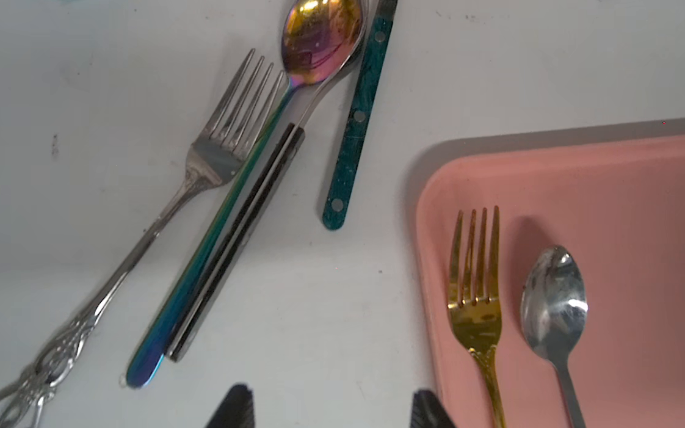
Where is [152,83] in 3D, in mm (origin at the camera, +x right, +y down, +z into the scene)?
(-100, -65, 209)

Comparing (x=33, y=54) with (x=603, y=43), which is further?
(x=603, y=43)

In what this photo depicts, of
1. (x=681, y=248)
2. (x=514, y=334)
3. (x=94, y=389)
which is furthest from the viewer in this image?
(x=681, y=248)

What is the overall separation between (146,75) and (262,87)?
6.0 cm

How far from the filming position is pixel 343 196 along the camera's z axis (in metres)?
0.207

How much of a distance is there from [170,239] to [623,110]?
26.6cm

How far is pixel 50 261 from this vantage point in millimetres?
191

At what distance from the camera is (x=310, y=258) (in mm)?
207

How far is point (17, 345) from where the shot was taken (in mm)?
184

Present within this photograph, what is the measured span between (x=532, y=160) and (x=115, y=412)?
0.760 ft

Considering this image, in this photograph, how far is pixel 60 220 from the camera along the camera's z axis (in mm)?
194

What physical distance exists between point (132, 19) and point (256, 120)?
8.6 cm

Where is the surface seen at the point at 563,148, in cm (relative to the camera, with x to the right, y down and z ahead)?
(12.0, -3.4, 22.2)

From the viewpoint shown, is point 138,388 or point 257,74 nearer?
point 138,388

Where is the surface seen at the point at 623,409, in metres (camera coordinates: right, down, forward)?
(0.140, 0.090, 0.216)

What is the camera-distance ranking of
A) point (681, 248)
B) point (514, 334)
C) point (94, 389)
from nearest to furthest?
point (94, 389) < point (514, 334) < point (681, 248)

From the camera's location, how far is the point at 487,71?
0.237 metres

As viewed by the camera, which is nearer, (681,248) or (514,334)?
(514,334)

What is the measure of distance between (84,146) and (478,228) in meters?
0.203

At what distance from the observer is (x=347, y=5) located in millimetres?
206

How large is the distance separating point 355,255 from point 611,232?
14.3cm

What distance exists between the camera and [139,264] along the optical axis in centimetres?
19.6

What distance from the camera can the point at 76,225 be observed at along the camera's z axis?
194 mm
